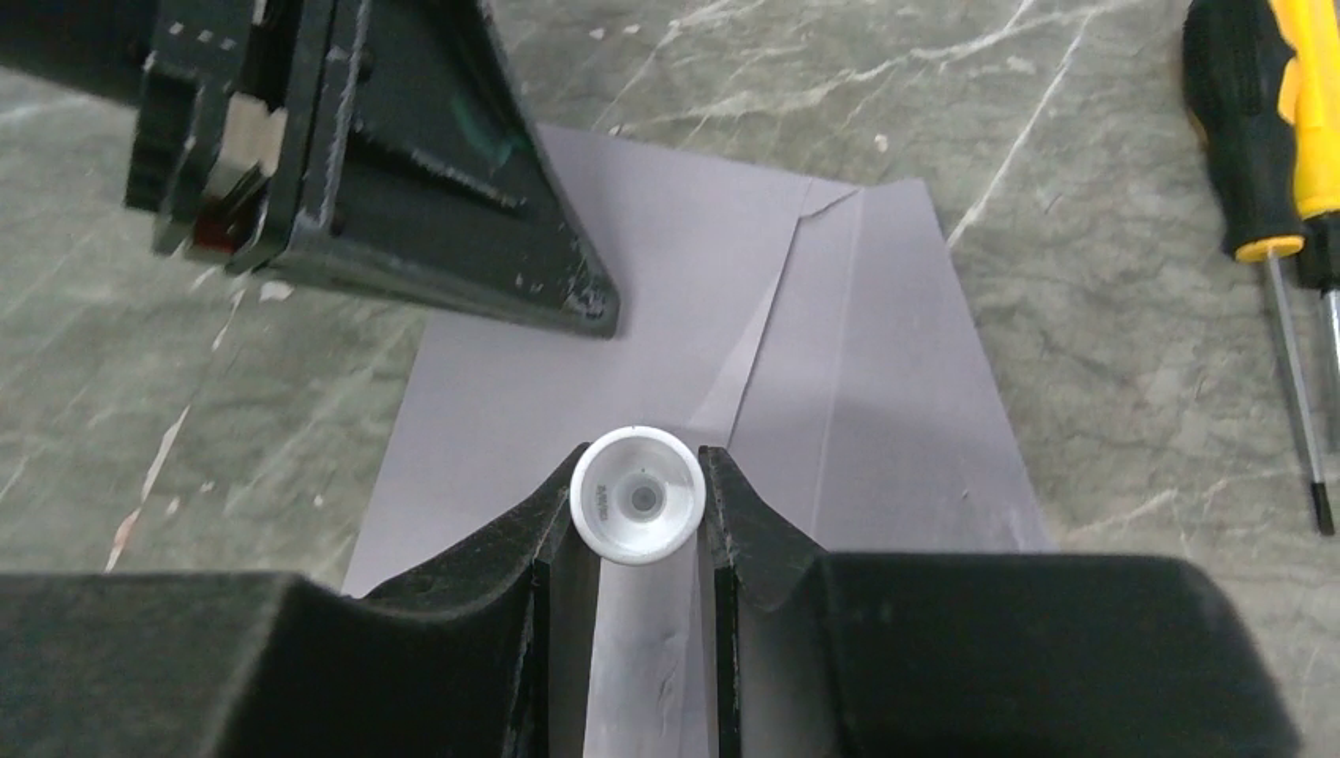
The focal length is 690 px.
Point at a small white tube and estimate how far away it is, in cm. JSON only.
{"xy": [639, 485], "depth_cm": 12.1}
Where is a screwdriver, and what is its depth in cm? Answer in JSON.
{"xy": [1239, 67], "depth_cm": 19.1}
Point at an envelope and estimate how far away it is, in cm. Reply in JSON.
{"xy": [794, 354], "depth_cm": 18.4}
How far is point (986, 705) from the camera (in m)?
0.030
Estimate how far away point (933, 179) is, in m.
0.201
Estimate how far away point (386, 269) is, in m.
0.127
